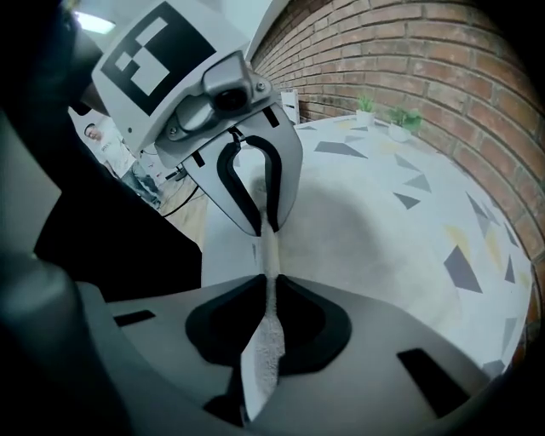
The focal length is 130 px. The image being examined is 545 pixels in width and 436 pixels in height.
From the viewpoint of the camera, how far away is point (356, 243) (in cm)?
12.8

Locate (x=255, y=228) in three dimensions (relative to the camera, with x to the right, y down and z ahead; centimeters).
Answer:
(-1.9, 1.3, 12.5)

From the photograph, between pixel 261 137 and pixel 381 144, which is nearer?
pixel 261 137

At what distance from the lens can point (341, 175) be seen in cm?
19.9

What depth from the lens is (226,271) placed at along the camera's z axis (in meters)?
0.143

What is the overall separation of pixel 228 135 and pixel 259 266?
130mm

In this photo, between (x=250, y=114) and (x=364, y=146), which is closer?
(x=250, y=114)

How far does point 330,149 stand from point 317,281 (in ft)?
0.889

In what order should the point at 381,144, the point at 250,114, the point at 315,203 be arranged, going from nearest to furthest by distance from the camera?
the point at 250,114 < the point at 315,203 < the point at 381,144

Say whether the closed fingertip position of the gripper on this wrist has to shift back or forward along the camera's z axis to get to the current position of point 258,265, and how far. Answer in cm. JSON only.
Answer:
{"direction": "forward", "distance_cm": 3.3}

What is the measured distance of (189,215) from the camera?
1.391m

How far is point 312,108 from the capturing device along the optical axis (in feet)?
2.262

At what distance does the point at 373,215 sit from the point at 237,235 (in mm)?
183

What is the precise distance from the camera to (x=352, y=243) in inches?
5.08

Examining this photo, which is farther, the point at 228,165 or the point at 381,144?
the point at 381,144

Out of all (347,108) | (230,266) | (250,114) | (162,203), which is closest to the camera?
(250,114)

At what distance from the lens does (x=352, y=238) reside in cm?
13.3

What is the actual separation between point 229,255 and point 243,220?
6.7 cm

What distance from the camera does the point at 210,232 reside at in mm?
187

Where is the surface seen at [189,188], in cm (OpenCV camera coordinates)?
(-133.5, -41.5, 178.7)

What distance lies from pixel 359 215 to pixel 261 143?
0.469ft

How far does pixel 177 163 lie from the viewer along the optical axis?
3.28 inches

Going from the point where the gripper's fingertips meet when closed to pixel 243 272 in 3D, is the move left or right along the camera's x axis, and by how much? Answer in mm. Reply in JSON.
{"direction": "left", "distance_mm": 29}

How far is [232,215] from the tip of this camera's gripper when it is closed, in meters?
0.062

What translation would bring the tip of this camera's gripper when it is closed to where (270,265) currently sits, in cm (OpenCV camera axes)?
(0.3, -0.3, 1.7)

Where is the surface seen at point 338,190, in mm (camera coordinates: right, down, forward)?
(96, -37, 181)

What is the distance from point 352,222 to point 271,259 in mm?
106
